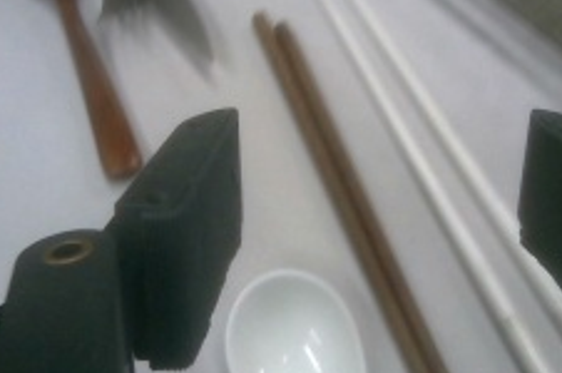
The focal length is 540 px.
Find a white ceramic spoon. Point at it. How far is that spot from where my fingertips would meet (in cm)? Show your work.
Where the fingertips would meet: at (375, 141), depth ≈ 11.2 cm
White ceramic spoon: at (294, 344), depth ≈ 17.5 cm
Forward = object depth − fingertip depth = 17.5 − 11.2 = 6.3 cm
Right of the fingertips ≈ -2.1 cm
Down from the fingertips ≈ 7.0 cm
Distance = √(forward² + right² + down²) = √(6.3² + (-2.1)² + 7.0²) = 9.6 cm
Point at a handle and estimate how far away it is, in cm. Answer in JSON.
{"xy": [110, 130], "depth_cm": 22.7}
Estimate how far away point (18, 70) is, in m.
0.25
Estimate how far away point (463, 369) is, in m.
0.18
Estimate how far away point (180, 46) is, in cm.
25.8
